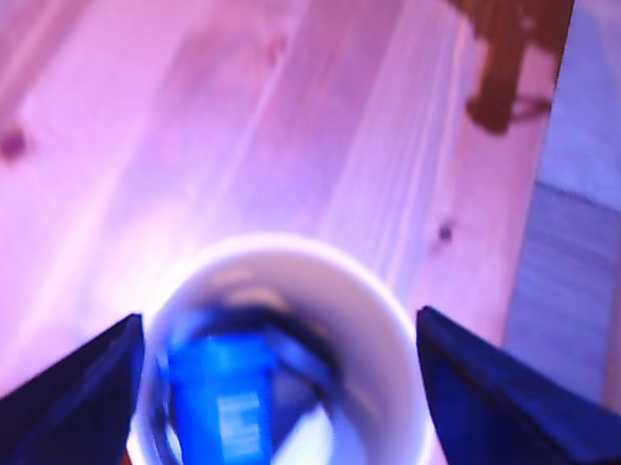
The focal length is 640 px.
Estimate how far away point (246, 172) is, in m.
0.286
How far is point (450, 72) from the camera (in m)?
0.326
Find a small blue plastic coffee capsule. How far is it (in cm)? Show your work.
Position in the image: (216, 374)
Endpoints: (176, 422), (269, 422)
Size in pixels = 269 - 176 = 93 px
Physical size: about 2.7 cm
Distance = focal length * physical size / size in pixels = 640 * 2.7 / 93 = 18.6 cm
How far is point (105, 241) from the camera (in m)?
0.263
